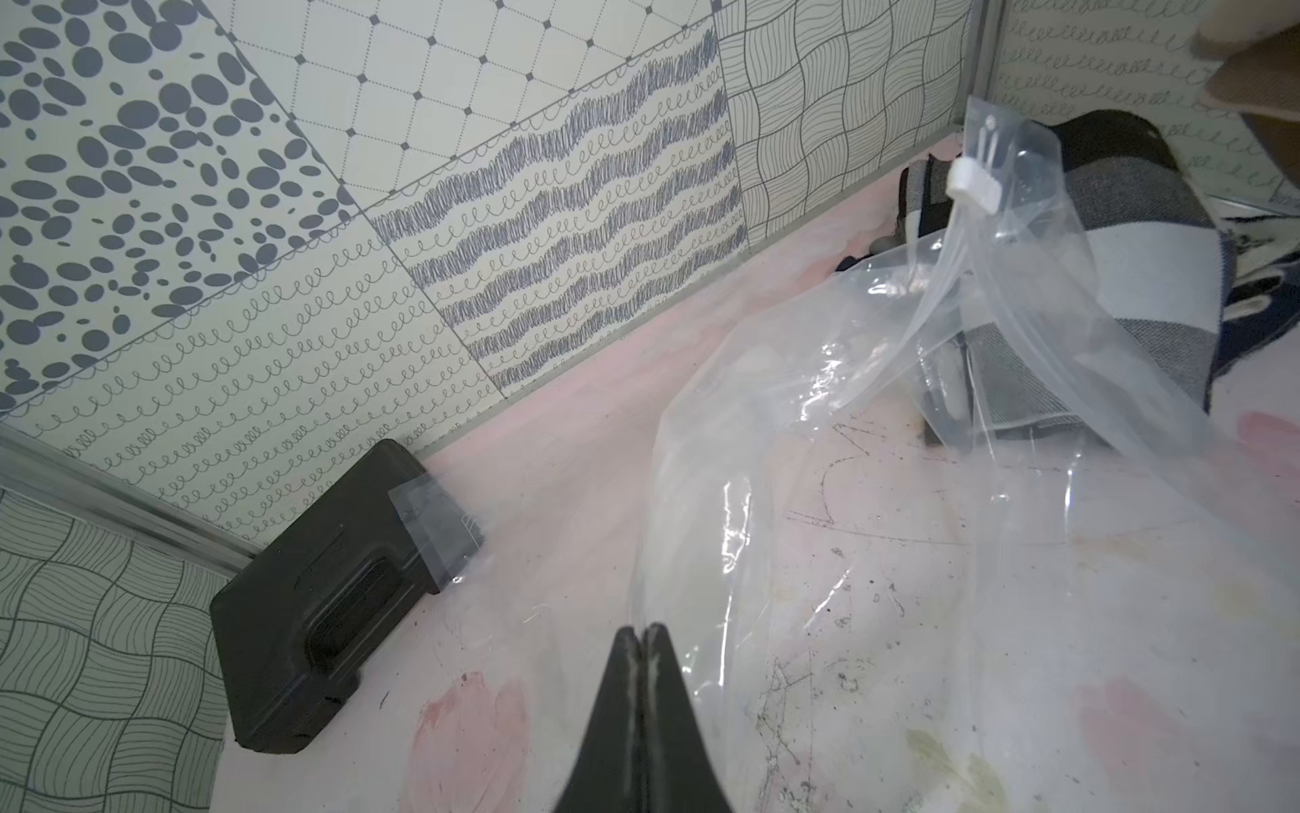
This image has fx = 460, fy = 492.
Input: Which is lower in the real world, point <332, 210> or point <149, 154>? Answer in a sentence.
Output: Point <332, 210> is lower.
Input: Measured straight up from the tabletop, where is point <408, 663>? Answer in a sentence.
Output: Its height is 0.0 in.
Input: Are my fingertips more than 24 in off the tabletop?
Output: no
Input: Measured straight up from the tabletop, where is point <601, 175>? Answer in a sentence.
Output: Its height is 7.0 in.
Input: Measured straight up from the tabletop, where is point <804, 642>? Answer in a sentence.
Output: Its height is 0.0 in.
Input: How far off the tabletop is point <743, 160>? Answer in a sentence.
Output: Its height is 4.3 in.
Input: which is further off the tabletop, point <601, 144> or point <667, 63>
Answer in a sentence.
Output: It's point <667, 63>.
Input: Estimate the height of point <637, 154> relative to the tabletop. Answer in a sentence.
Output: It's 7.0 in up.
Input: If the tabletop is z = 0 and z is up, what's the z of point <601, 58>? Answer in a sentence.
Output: It's 10.8 in up.
